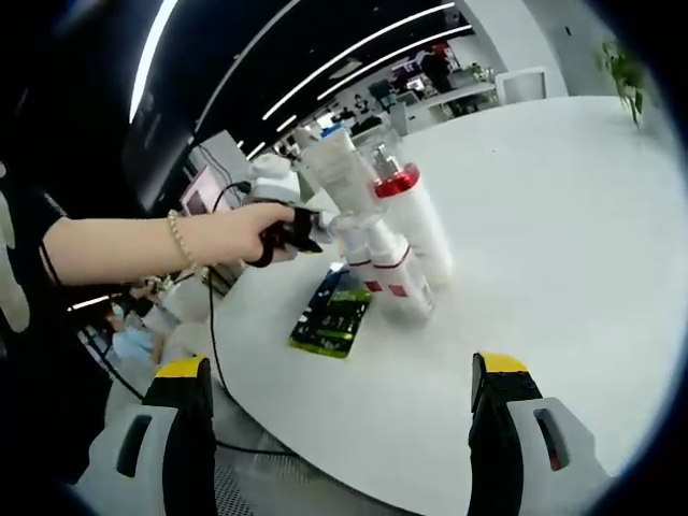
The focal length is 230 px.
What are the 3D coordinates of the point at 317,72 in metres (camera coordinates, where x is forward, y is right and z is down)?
(3.514, -0.471, -3.853)

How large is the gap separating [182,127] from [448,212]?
73.8 cm

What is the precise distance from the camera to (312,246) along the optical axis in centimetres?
33.5

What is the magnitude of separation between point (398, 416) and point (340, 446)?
2.35 inches

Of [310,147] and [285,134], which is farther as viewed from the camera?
[285,134]

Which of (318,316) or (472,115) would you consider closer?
(318,316)

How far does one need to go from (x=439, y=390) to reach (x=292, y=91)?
5.247m

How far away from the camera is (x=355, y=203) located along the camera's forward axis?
0.224m

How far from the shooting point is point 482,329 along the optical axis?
167 mm

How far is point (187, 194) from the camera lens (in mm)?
798

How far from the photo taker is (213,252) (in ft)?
0.706

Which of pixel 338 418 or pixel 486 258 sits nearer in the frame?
pixel 338 418

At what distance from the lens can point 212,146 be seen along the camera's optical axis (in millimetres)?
3606

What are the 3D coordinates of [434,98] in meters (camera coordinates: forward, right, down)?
(2.266, 1.244, -2.128)

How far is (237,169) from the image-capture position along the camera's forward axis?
3876 millimetres

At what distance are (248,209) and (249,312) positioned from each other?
0.935 feet

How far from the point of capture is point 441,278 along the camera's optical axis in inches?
8.77
